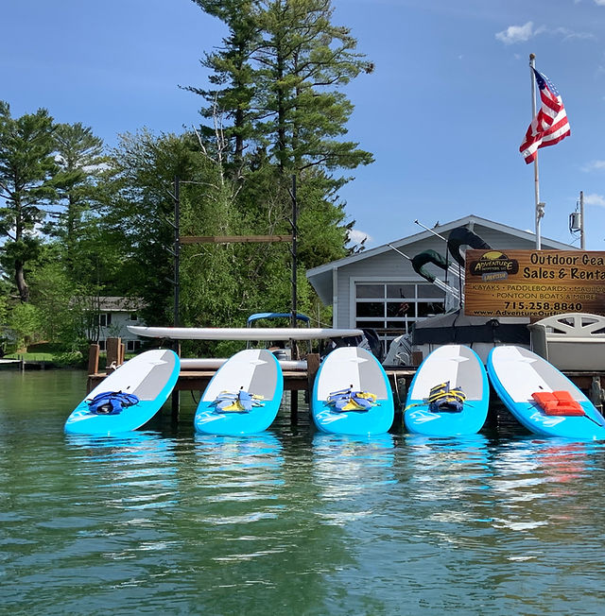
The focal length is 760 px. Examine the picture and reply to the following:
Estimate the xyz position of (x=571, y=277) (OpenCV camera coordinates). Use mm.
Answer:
(5241, -599, 14742)

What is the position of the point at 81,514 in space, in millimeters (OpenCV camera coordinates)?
(-1963, 1836, 6727)

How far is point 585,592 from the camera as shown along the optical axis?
473 centimetres

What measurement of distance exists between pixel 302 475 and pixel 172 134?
34534 millimetres

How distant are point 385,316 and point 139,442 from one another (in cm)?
1180

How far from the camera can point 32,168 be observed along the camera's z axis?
49.9m

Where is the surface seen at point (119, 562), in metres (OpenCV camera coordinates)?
(-1.29, 1.80, 5.34)

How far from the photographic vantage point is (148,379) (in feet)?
44.8

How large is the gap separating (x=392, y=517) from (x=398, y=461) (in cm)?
276

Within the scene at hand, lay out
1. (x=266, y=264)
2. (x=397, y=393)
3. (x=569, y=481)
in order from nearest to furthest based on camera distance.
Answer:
1. (x=569, y=481)
2. (x=397, y=393)
3. (x=266, y=264)

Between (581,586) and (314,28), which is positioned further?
(314,28)

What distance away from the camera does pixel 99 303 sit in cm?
4559

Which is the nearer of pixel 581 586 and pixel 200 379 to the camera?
pixel 581 586

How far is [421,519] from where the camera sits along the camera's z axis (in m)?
6.51

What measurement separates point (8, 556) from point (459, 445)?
6.78 m

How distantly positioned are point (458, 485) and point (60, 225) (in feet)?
163

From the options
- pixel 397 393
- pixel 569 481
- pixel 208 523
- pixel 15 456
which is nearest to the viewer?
pixel 208 523

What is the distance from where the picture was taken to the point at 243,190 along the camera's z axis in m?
38.2

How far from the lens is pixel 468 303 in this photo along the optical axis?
1468 centimetres

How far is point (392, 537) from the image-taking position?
596 centimetres

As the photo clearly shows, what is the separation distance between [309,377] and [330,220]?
3197 centimetres

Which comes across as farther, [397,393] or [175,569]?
[397,393]

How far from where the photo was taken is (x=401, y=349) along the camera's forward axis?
56.4 feet
